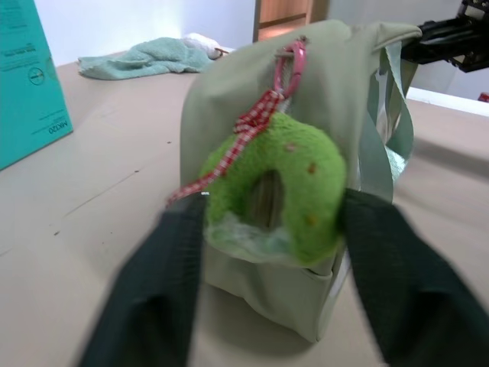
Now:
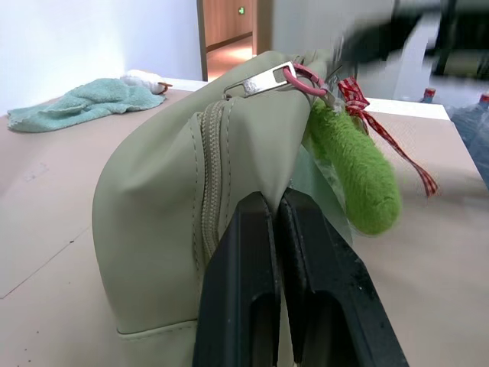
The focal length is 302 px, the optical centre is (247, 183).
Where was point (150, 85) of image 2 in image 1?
[208, 49]
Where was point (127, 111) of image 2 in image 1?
[184, 71]
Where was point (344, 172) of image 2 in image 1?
moved
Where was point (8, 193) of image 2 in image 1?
[82, 125]
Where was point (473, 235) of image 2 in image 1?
out of view
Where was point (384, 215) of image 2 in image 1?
moved
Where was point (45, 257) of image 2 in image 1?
[116, 178]
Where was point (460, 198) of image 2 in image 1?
out of view
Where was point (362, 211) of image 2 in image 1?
moved
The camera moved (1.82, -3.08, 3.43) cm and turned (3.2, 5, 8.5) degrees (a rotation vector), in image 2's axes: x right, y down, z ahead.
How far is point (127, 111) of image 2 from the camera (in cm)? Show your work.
Match in image 1: (184, 71)
Lens distortion: small
Without the rotation = (184, 71) rotated by (-3.2, -5, -8.5) degrees = (143, 100)
Shift in x = 143 - 127 = 16 px
Pixels from centre = 143 - 247 = -104 px
Depth = (focal length · move right - pixels from centre · move ahead) / shift = (302 · 1.82 - (-104) · 3.43) / 16 = (549.64 - (-356.72)) / 16 = 906.36 / 16 = 56.6 cm
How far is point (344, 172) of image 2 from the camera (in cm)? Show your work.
Match in image 1: it moved, so can't triangulate
Depth by eye ≈ 11.8 cm
